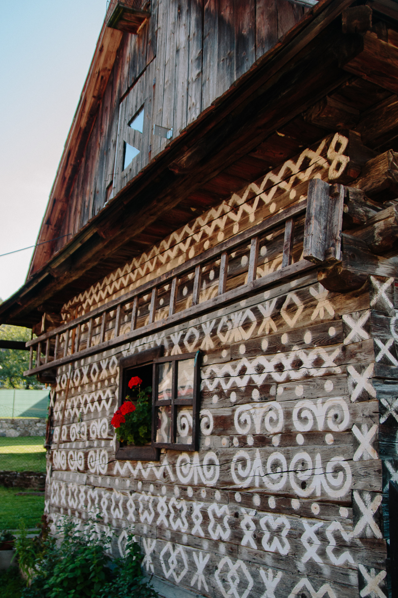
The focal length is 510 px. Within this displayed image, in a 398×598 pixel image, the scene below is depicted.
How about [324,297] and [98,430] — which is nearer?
[324,297]

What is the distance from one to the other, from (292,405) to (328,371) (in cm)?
40

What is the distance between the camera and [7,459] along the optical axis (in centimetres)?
1719

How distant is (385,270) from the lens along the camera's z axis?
11.1 ft

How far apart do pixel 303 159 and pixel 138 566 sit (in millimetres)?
4136

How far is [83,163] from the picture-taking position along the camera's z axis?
9750 mm

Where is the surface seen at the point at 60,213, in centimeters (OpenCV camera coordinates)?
(-289, -177, 1057)

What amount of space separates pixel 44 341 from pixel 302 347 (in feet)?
20.2

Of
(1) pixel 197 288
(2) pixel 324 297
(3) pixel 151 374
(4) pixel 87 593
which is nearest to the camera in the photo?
(2) pixel 324 297

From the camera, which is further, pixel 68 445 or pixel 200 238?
pixel 68 445

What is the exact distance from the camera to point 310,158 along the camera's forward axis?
396cm

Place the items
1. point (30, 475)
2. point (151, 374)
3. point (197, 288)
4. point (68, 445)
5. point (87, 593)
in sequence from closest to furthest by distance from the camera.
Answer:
point (197, 288) < point (87, 593) < point (151, 374) < point (68, 445) < point (30, 475)

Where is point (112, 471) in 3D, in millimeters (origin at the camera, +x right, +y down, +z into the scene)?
(-1071, 2123, 6261)

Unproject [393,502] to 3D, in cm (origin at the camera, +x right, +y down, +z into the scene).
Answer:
(107, 113, 285)

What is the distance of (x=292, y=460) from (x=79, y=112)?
26.9ft

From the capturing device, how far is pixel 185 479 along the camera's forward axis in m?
4.74

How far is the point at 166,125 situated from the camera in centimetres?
657

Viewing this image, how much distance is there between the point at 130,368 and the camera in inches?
243

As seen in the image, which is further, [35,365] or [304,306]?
[35,365]

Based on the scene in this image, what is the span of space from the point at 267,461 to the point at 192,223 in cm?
261

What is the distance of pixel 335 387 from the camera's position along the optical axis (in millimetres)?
3356

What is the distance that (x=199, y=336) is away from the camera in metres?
4.87

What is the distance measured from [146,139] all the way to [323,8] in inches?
177
